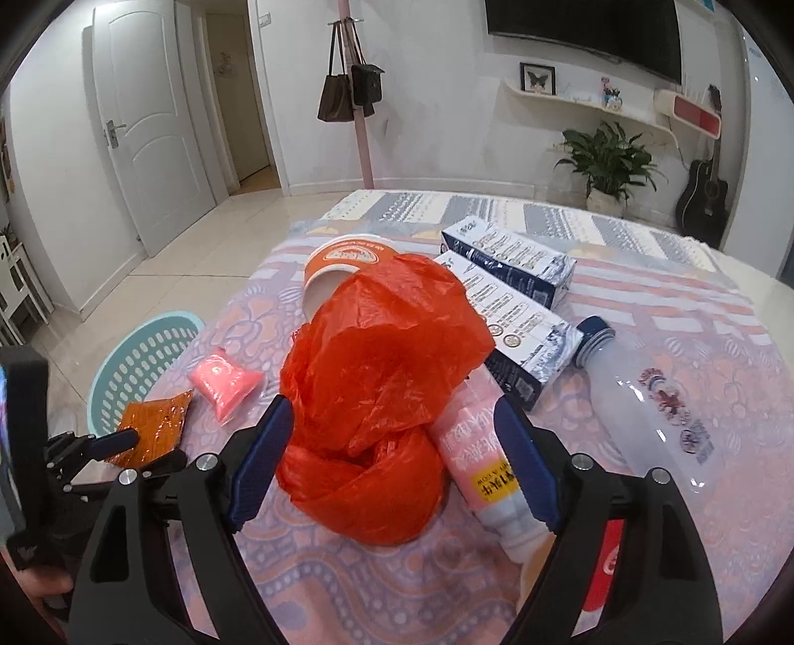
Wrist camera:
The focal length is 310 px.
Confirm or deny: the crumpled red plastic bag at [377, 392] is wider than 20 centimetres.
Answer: nope
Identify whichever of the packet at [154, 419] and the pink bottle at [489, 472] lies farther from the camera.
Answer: Probably the packet.
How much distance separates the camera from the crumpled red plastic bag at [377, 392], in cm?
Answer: 11.9 centimetres or so.
